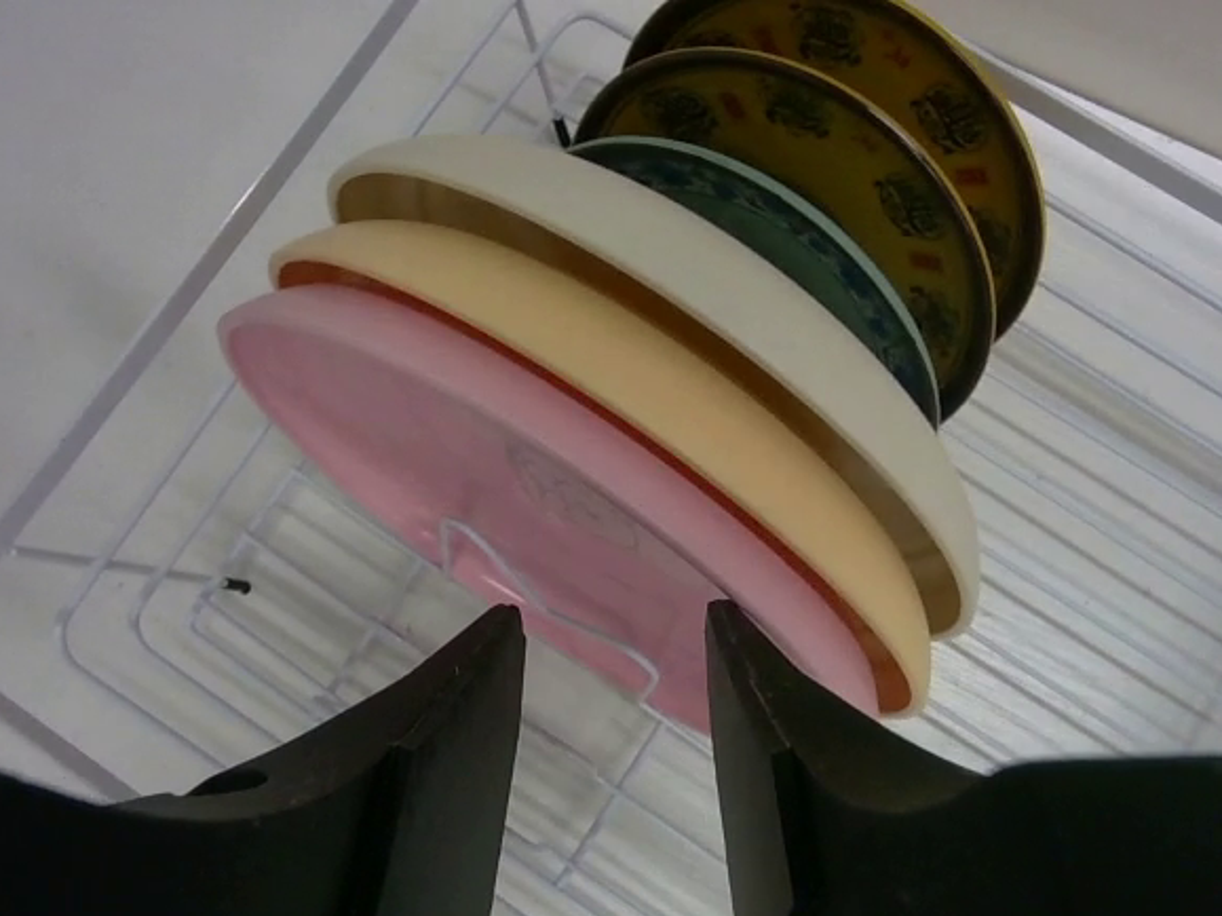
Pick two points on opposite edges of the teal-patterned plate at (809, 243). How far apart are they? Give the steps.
Real size ~ 8.9 cm
Edges: (634, 135), (930, 357)
Size in pixels = sqrt((930 - 634)**2 + (357 - 135)**2) = 370 px
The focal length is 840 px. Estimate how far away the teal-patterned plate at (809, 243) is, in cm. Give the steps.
Distance = focal length * real size / size in pixels = 840 * 8.9 / 370 = 20.2 cm
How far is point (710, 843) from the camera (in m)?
0.32
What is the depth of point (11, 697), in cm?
33.0
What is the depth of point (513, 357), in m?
0.14
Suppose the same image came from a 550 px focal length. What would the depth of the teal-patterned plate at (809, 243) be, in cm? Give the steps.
Distance = focal length * real size / size in pixels = 550 * 8.9 / 370 = 13.2 cm
